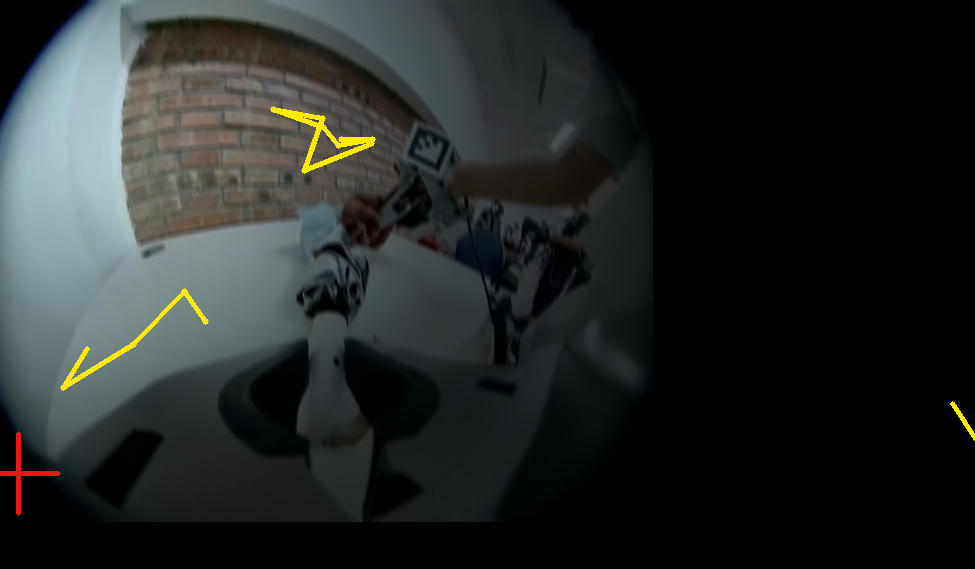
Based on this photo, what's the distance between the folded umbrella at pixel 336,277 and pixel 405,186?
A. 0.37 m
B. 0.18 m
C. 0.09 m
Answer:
B.
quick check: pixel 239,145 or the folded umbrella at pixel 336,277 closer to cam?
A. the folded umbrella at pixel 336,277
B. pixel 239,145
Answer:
A.
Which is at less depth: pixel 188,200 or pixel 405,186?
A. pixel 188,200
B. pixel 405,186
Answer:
B.
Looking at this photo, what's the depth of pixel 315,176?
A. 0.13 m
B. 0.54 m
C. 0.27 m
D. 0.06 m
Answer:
B.
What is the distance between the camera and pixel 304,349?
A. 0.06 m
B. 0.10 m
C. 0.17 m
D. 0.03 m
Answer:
B.
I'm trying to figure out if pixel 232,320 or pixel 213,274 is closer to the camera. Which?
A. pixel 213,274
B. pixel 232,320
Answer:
B.
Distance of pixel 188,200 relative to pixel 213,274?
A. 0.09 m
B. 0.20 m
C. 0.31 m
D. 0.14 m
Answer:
C.
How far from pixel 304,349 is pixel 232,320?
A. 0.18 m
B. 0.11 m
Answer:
B.
